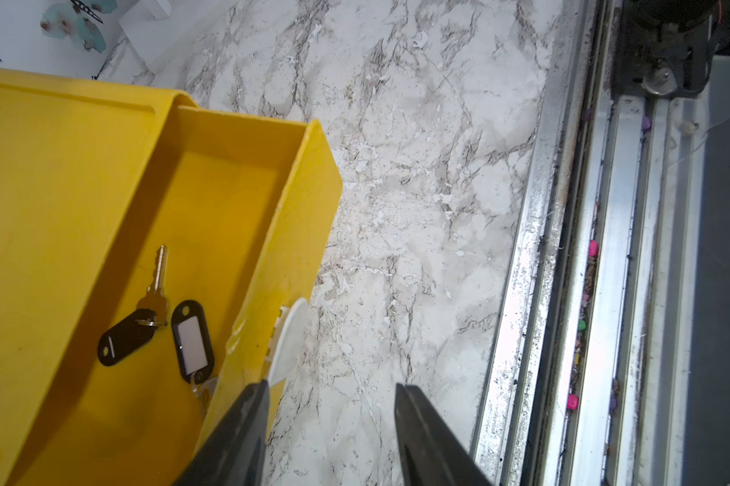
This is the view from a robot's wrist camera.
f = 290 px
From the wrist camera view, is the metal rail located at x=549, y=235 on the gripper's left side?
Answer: no
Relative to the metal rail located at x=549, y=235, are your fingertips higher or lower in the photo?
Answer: lower
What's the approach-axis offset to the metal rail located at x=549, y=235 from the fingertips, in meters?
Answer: 0.20
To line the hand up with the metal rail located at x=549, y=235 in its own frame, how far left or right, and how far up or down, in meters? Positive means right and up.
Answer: (0.23, -0.05)
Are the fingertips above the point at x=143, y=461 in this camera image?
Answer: yes
